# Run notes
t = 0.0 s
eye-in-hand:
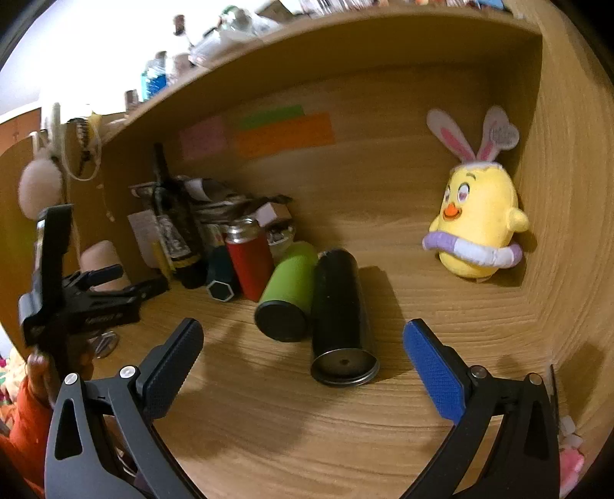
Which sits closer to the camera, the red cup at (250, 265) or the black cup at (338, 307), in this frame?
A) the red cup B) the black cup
B)

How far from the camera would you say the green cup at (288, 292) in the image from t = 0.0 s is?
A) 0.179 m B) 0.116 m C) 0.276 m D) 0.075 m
C)

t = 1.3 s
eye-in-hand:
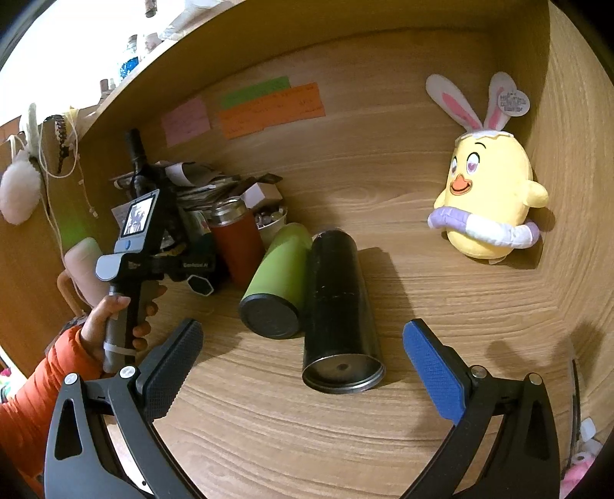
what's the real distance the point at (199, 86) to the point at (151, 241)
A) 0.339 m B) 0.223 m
A)

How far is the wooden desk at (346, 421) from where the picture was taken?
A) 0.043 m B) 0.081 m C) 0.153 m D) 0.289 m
C)

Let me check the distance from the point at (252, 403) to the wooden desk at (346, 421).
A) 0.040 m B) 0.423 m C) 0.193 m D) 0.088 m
D)

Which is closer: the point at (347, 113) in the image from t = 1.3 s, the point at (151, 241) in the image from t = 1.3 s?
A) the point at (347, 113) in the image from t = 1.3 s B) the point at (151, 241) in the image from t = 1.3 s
B)

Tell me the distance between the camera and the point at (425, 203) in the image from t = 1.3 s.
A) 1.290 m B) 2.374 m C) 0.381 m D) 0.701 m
C)

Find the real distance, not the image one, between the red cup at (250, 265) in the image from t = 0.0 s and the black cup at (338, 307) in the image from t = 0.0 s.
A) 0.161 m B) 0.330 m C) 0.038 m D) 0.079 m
A)

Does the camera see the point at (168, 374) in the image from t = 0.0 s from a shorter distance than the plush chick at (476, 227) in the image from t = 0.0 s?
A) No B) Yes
B)

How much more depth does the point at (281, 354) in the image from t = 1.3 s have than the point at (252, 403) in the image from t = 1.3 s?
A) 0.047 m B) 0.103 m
A)

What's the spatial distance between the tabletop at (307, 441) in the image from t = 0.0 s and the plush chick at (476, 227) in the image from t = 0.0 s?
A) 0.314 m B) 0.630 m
A)

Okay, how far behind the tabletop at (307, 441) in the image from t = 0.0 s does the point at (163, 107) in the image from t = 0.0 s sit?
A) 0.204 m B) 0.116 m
B)

